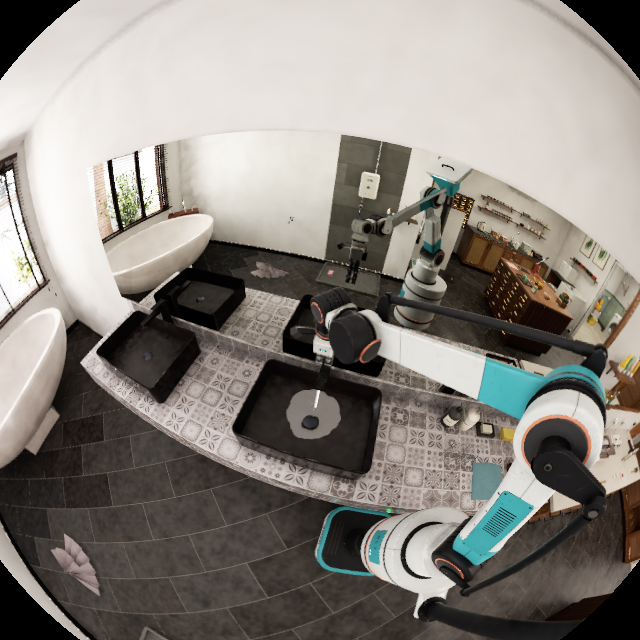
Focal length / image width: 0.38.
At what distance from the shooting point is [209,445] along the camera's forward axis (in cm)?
86.3

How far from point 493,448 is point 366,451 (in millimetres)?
740

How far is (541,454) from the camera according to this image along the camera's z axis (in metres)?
0.13

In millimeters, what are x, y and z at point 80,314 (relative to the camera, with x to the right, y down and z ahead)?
(-3090, -71, 2013)

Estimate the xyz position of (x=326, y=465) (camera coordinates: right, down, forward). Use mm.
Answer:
(23, 520, 755)

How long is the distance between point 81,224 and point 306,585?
2.88 meters

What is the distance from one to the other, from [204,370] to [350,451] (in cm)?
82.7

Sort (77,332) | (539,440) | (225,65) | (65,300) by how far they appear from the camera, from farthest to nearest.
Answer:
(77,332), (65,300), (225,65), (539,440)

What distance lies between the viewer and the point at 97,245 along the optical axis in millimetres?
1095

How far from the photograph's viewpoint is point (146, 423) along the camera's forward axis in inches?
61.22

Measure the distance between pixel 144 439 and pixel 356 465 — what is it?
1.75m

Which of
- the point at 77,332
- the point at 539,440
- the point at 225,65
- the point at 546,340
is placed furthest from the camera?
the point at 77,332

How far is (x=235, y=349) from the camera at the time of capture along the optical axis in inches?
49.79

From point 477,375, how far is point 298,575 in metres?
1.73

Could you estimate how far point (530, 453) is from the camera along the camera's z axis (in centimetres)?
15.3

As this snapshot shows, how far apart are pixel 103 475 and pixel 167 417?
4.338ft

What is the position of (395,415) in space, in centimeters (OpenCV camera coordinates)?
(36.9, 46.7, 107.8)

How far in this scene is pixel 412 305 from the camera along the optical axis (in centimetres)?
40.5

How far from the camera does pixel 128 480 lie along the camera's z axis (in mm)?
1147

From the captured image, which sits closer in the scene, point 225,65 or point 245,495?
point 225,65

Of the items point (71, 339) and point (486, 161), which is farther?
point (71, 339)

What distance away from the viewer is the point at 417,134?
0.48 metres

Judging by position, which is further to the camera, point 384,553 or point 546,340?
point 384,553
